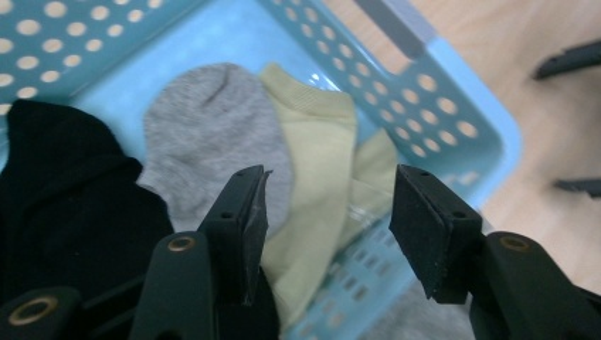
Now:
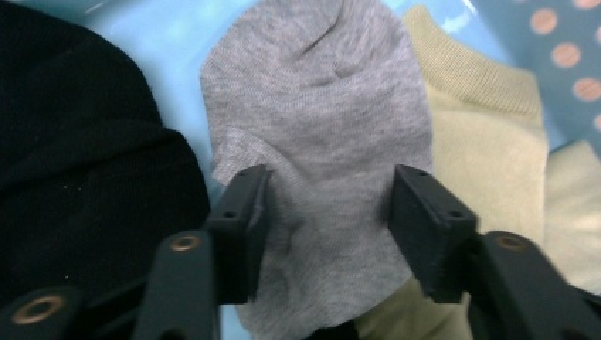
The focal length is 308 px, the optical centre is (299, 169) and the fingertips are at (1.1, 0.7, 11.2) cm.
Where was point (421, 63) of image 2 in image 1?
[278, 95]
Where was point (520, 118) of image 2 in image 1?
[341, 119]
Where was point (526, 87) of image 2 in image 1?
[343, 101]
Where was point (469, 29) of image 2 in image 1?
[308, 71]
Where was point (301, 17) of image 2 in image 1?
[204, 83]
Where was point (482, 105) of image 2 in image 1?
[319, 115]
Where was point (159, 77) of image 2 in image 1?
[119, 127]
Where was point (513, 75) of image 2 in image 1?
[334, 96]
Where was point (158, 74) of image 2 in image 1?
[118, 125]
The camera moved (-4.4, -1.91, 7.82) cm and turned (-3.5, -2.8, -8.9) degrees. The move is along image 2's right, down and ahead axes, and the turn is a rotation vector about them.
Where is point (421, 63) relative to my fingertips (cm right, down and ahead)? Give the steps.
In image 1: (278, 95)
Lens distortion: small
Corrected for the turn = (278, 95) rotated by (3.5, 2.8, 8.9) degrees = (306, 74)
Shift in x = 306 - 421 = -115 px
Pixels from centre = 306 - 299 = 7 px
Depth = (focal length * move right - pixels from centre * move ahead) / shift = (308 * (-4.4) - 7 * 7.82) / (-115) = (-1355.2 - 54.74) / (-115) = -1409.94 / (-115) = 12.3 cm
Right of the camera = (x - centre x) * depth / focal length = (421 - 299) * 12.3 / 308 = 4.9 cm
Down from the camera = (y - centre y) * depth / focal length = (63 - 169) * 12.3 / 308 = -4.2 cm
From the fingertips = (right, down, depth) - fingertips = (4.9, -4.2, 12.3) - (1.1, 0.7, 11.2) = (3.8, -4.9, 1.1) cm
Is that point where the fingertips would close? no
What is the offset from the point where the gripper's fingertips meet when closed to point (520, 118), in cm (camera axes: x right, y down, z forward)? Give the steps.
In image 1: (341, 119)
Lens distortion: small
Corrected for the turn = (341, 119) rotated by (3.5, 2.8, 8.9) degrees = (366, 107)
Shift in x = 366 - 520 = -154 px
Pixels from centre = 366 - 299 = 67 px
Depth = (focal length * move right - pixels from centre * move ahead) / shift = (308 * (-4.4) - 67 * 7.82) / (-154) = (-1355.2 - 523.94) / (-154) = -1879.14 / (-154) = 12.2 cm
Right of the camera ≈ 8.9 cm
Down from the camera ≈ -2.1 cm
From the fingertips = (right, down, depth) - fingertips = (8.9, -2.1, 12.2) - (1.1, 0.7, 11.2) = (7.8, -2.8, 1.0) cm
Is that point where the fingertips would close? no
